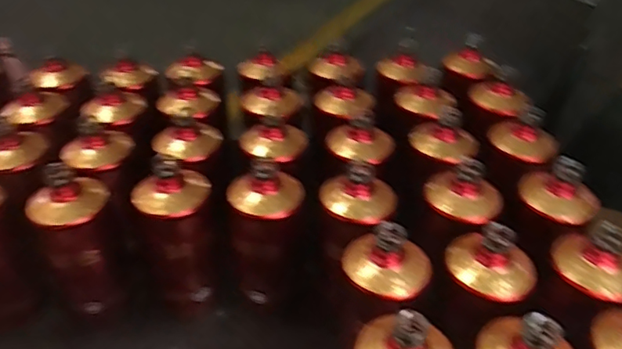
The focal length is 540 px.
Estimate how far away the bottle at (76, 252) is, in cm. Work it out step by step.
Edge pixels: (53, 162), (112, 318)
Actual size ≈ 18.0 cm
Size in the image = sqrt((112 - 53)^2 + (318 - 162)^2) = 167 px
Distance = focal length * actual size / size in the image = 540 * 18.0 / 167 = 58.2 cm
